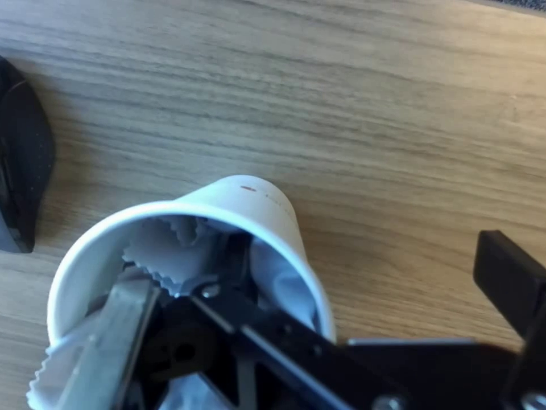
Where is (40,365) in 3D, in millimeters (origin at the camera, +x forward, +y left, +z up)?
(274, 149, -103)

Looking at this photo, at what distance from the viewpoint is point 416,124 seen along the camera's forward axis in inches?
8.22

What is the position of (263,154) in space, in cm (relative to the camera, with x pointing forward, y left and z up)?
(22.2, 0.5, 2.7)

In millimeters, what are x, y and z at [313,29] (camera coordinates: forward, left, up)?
(208, -20, 88)

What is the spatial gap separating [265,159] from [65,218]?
12.2 cm

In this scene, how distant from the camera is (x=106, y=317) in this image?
0.10 m

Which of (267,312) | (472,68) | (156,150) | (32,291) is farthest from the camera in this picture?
(32,291)

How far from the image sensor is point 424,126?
0.21 metres

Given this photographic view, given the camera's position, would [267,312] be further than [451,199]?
No

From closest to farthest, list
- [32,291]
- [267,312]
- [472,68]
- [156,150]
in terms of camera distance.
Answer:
[267,312] < [472,68] < [156,150] < [32,291]

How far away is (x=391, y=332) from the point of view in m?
0.24

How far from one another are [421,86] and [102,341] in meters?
0.18

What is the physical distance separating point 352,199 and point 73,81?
16.2cm

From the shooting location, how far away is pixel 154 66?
0.724 ft

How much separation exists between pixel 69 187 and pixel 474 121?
0.22 m

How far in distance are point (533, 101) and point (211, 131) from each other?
0.532 ft

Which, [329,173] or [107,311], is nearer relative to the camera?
[107,311]

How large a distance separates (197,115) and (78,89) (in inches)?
2.60

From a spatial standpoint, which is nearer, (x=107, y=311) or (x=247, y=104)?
(x=107, y=311)

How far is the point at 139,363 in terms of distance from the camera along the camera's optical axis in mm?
89

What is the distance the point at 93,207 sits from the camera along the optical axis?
9.52 inches

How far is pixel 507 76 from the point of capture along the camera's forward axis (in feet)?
0.65

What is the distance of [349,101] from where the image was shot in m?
0.21
